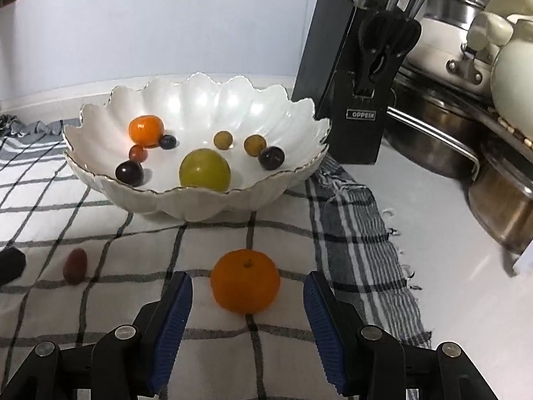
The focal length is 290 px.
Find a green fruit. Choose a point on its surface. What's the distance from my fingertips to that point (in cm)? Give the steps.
Where the fingertips would meet: at (250, 279), depth ≈ 12.9 cm
Green fruit: at (203, 167), depth ≈ 24.5 cm
Forward = object depth - fingertip depth = 24.5 - 12.9 = 11.6 cm
Right of the fingertips ≈ -4.0 cm
Down from the fingertips ≈ -6.5 cm
Straight-line distance = √(forward² + right² + down²) = √(11.6² + (-4.0)² + (-6.5)²) = 13.9 cm
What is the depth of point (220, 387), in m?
0.145
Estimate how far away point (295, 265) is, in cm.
22.5
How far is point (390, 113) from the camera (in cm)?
33.5
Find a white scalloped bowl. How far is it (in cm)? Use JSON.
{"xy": [196, 108], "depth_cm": 39.2}
